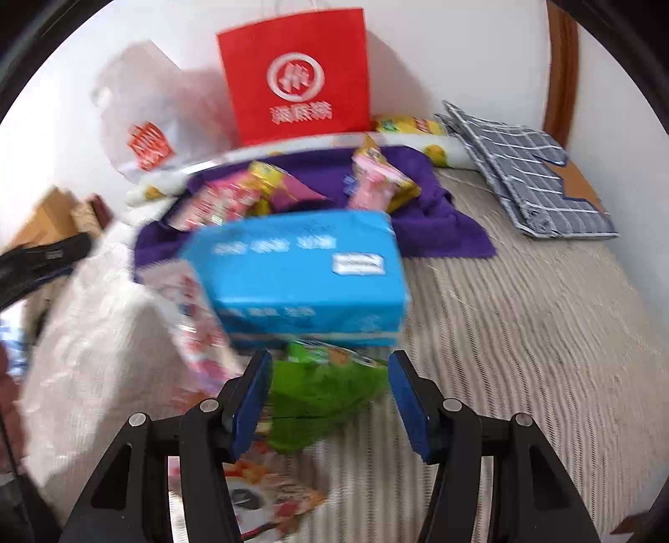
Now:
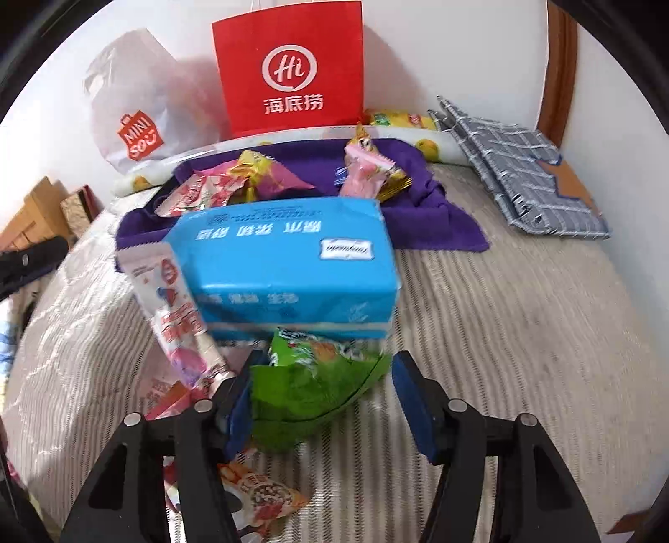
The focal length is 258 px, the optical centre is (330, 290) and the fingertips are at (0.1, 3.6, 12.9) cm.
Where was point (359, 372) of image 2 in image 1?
[371, 377]
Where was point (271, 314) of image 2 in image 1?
[288, 325]
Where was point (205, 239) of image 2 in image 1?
[223, 255]
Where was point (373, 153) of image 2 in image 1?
[381, 164]
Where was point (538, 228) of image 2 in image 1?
[545, 232]
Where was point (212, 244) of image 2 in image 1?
[229, 260]
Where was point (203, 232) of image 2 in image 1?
[221, 248]
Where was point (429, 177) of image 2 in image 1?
[437, 185]
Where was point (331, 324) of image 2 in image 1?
[345, 334]
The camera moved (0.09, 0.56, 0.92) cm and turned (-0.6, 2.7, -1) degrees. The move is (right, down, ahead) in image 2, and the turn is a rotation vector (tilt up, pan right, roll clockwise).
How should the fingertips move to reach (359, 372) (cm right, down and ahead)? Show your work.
Same point in image 1: (371, 377)
Lens distortion: small
With the camera's turn undone = (371, 377) rotated by (0.6, -2.7, 1) degrees = (357, 374)
Disparity in x = 357 − 359 = -2 px, too small to triangulate
Depth by eye ≈ 12.3 cm
Right of the camera ≈ 1.5 cm
Down from the camera ≈ 4.1 cm
From the fingertips = (right, down, depth) − fingertips = (1.5, 4.1, 12.3) − (0.1, 3.6, 12.9) = (1.4, 0.5, -0.6) cm
Is that point where the fingertips would close? yes
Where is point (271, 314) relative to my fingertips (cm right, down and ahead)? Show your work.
Same point in image 1: (288, 325)
Lens distortion: small
With the camera's turn undone = (288, 325) rotated by (0.6, -2.7, 1) degrees = (275, 322)
Disparity in y = 322 − 314 = 8 px, too small to triangulate
Depth by eye ≈ 13.5 cm
Right of the camera = (x − centre x) × depth ÷ focal length = (271 − 330) × 13.5 ÷ 258 = -3.1 cm
Down from the camera = (y − centre y) × depth ÷ focal length = (314 − 290) × 13.5 ÷ 258 = 1.3 cm
From the fingertips = (right, down, depth) − fingertips = (-3.1, 1.3, 13.5) − (0.1, 3.6, 12.9) = (-3.2, -2.3, 0.6) cm
Is that point where the fingertips would close? no
